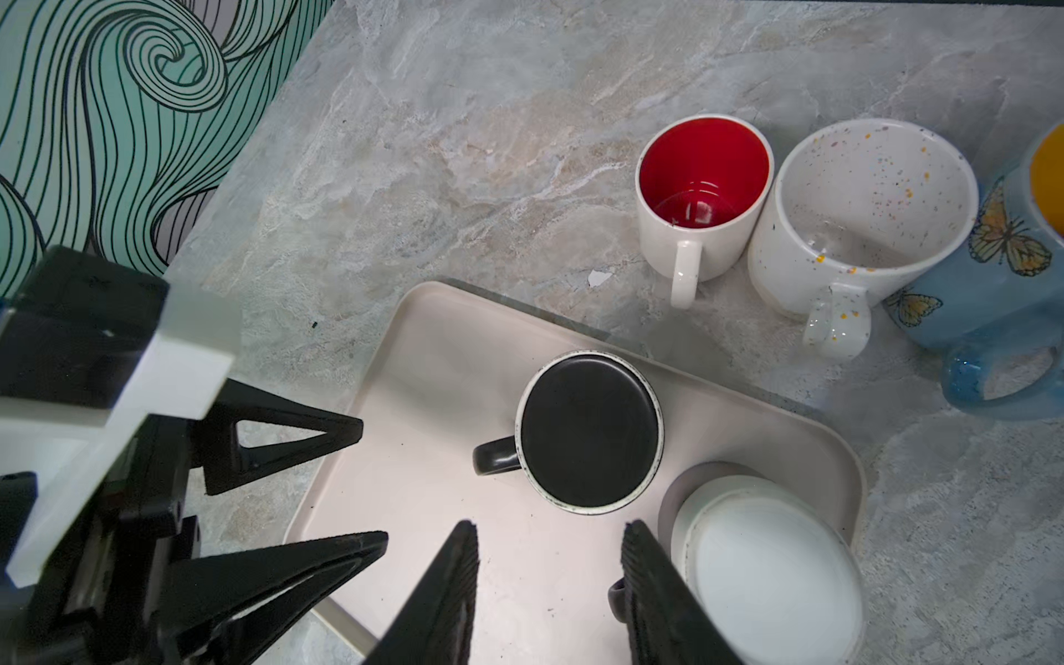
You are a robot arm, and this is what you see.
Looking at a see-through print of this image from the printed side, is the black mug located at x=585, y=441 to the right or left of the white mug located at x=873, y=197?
left
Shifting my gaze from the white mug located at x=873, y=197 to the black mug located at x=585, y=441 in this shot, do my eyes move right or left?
left
